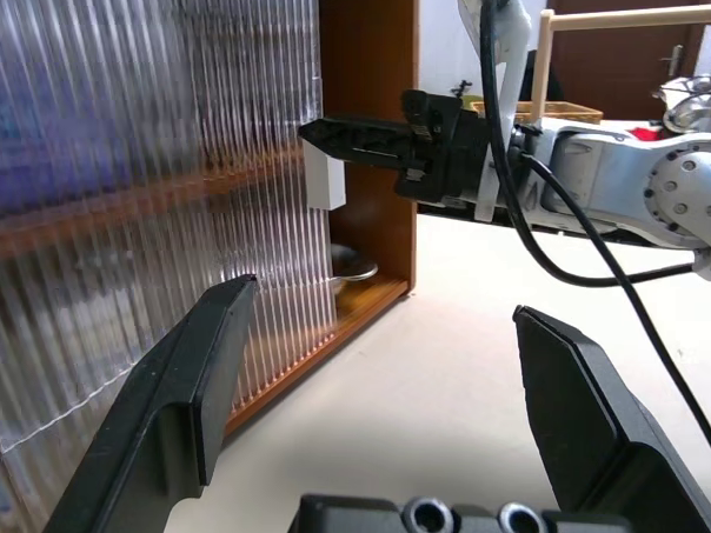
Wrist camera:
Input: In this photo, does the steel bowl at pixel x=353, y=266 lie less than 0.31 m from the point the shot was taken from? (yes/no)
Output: no
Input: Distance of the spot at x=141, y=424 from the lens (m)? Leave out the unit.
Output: 0.064
